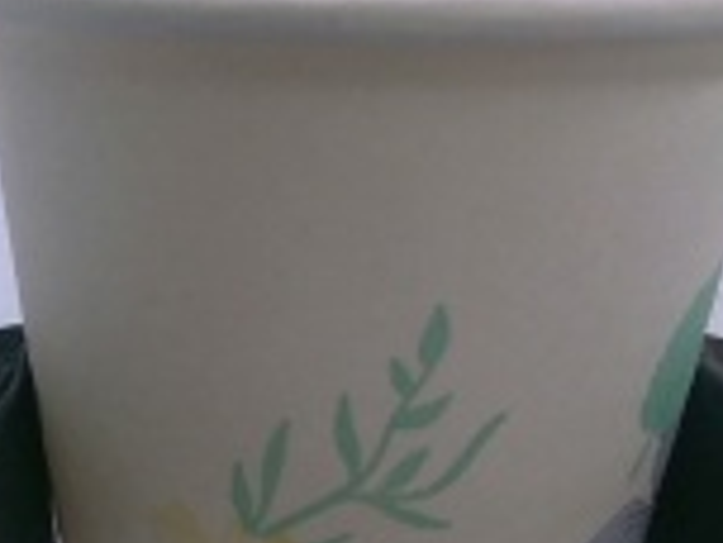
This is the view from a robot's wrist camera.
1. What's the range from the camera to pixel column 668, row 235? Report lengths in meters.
0.067
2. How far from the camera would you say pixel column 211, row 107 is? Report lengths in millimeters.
57
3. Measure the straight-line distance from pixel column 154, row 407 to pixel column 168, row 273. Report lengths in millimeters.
10
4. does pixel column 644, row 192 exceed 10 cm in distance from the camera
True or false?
False
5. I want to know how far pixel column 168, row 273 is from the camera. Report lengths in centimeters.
6.1
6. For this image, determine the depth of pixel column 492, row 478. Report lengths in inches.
2.6
